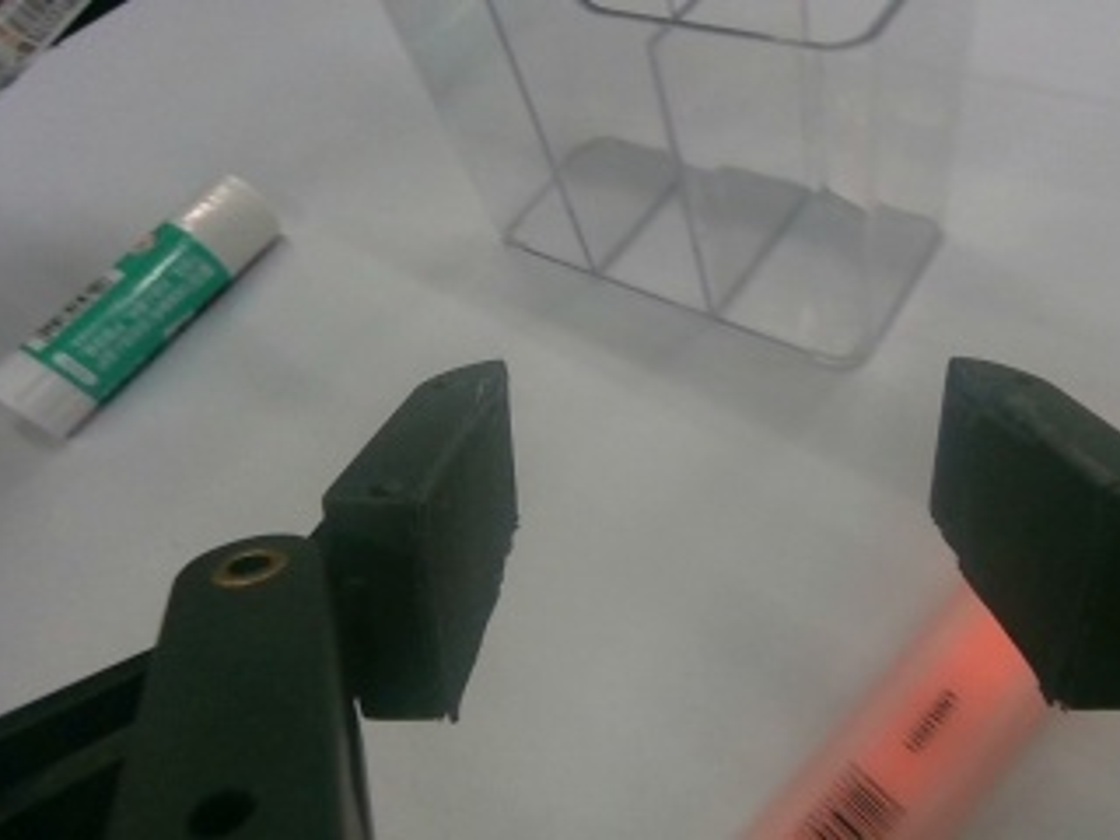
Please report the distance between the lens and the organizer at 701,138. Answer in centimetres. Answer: 15.5 centimetres
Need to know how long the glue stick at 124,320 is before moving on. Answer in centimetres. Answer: 9.6 centimetres
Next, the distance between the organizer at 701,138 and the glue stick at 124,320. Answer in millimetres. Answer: 191 millimetres
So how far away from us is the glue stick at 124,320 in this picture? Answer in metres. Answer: 0.231 metres
